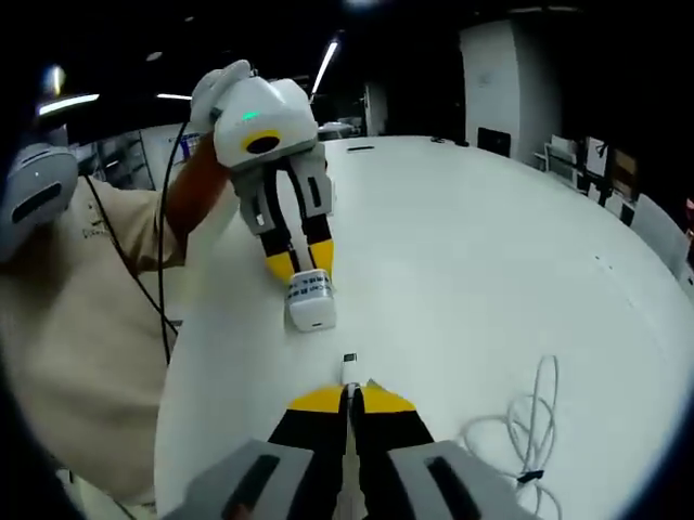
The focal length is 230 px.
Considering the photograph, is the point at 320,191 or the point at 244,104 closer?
the point at 244,104

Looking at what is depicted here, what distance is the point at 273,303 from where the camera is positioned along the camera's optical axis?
8.26 inches

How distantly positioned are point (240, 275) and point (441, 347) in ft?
0.747

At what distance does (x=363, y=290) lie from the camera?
21.4cm

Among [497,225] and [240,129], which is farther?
[497,225]

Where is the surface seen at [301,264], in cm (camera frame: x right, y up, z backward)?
(-5.3, 1.1, -25.5)

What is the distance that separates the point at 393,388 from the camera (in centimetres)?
13.7

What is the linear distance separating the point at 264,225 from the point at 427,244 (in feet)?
0.617

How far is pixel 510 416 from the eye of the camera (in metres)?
0.103

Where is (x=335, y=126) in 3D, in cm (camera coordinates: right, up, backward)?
(-29.9, 321.7, -419.5)

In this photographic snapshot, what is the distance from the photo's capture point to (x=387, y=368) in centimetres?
15.0

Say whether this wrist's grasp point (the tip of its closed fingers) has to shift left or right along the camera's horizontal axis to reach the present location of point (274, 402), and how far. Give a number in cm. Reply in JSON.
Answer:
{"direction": "left", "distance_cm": 6.2}

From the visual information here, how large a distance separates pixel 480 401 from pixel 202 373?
0.213 metres

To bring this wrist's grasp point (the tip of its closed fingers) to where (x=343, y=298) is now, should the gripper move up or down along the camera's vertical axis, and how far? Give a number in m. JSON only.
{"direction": "up", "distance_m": 0.034}

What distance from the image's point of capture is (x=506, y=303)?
0.180 meters

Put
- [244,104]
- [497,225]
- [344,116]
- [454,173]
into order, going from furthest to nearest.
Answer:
1. [344,116]
2. [454,173]
3. [497,225]
4. [244,104]

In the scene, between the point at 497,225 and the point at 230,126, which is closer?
the point at 230,126

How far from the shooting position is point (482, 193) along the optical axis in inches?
16.29

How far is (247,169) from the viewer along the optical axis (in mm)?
166

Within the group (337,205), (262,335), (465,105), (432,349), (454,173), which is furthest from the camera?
(465,105)

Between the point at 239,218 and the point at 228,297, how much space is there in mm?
239

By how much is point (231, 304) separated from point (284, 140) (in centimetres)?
16.6

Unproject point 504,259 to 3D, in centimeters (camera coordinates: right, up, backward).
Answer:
(18.9, 1.9, -23.3)

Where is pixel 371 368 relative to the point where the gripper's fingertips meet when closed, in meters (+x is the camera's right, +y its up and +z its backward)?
(0.004, -0.011, -0.023)

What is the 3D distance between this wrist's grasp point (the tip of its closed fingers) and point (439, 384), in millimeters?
54

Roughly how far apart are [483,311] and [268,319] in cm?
19.3

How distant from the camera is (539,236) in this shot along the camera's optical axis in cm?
26.9
